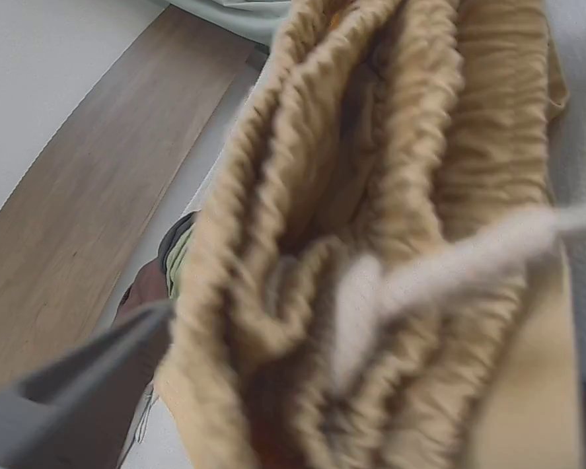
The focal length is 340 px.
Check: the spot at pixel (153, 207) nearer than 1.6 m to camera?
yes

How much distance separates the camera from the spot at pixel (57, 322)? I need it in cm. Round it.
The camera is 82 cm from the spot at pixel (57, 322).

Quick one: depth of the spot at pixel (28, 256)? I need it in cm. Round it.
81 cm from the camera.

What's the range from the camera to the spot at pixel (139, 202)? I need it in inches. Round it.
About 38 in from the camera.

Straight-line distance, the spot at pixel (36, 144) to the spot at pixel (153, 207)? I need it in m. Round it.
The distance is about 0.42 m.

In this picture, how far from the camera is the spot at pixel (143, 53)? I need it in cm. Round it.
Somewhere near 102 cm.

